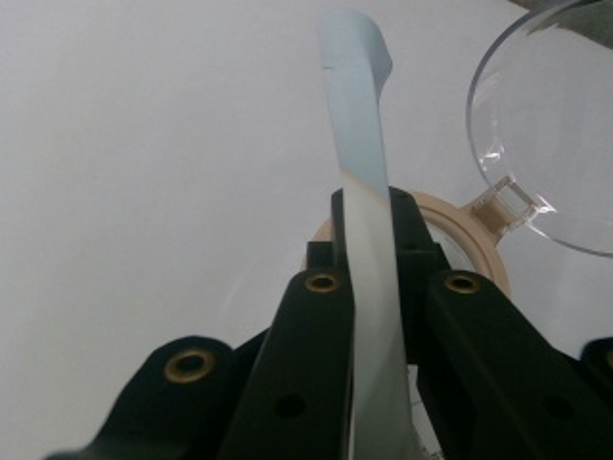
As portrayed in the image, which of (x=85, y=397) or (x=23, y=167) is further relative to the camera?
(x=23, y=167)

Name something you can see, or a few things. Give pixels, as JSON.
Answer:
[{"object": "wooden ring", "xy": [470, 230]}, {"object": "clear container", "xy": [606, 135]}]

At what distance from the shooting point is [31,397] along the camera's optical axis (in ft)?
0.73

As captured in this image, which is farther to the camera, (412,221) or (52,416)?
(52,416)

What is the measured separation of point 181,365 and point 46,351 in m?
0.21

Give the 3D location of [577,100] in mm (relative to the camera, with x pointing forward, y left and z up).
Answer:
(290, -201, 96)

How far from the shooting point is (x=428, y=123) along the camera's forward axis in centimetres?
28.0

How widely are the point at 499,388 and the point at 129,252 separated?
232 mm

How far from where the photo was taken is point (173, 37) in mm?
291

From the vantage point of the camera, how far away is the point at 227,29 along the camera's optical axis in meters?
0.29

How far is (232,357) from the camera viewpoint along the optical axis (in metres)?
0.07

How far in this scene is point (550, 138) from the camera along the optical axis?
28.0 cm

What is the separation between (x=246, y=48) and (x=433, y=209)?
199 millimetres

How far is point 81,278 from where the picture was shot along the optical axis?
241 millimetres

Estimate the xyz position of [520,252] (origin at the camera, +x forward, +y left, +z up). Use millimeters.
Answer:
(255, -137, -14)

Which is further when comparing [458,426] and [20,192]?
[20,192]

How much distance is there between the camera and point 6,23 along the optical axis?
289 mm

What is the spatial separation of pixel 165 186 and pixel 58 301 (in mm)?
85
